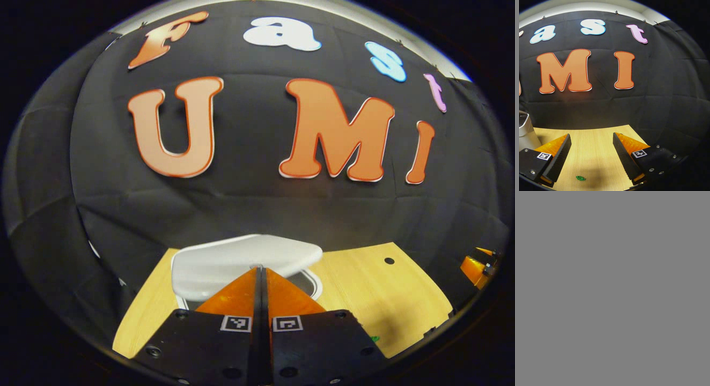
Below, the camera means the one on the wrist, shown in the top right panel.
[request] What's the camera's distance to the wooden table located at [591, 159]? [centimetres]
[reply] 36 centimetres.
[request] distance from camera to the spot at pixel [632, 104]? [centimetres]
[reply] 71 centimetres.
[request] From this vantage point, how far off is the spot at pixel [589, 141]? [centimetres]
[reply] 51 centimetres.
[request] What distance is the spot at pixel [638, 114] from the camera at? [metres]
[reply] 0.77 metres.
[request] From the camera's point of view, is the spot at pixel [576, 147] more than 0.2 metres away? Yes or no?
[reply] Yes.
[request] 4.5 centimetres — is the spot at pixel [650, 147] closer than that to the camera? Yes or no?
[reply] No.
